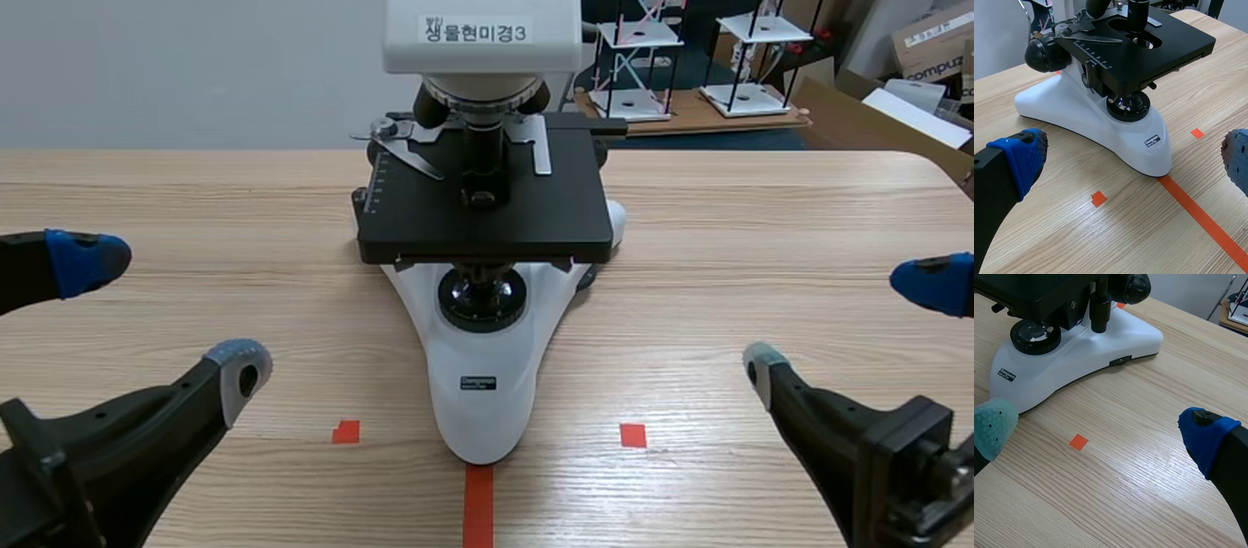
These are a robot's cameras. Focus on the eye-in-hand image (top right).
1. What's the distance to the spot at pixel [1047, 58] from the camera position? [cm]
29.7 cm
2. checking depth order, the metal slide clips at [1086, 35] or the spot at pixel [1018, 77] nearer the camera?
The metal slide clips at [1086, 35]
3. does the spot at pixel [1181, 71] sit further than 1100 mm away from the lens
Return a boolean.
False
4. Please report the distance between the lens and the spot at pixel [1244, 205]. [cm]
31.8 cm
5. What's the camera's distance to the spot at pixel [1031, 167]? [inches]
4.1 in
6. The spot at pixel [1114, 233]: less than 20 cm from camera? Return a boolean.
False
